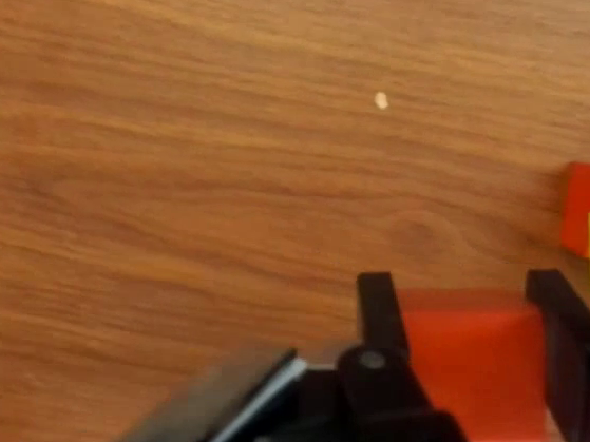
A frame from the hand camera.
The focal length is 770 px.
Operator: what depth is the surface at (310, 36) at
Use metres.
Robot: About 0.28 metres
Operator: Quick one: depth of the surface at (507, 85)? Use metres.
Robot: About 0.27 metres
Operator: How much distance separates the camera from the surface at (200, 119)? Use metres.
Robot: About 0.28 metres
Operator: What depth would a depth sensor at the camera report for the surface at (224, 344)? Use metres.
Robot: About 0.30 metres
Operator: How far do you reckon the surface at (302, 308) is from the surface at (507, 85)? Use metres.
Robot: About 0.11 metres
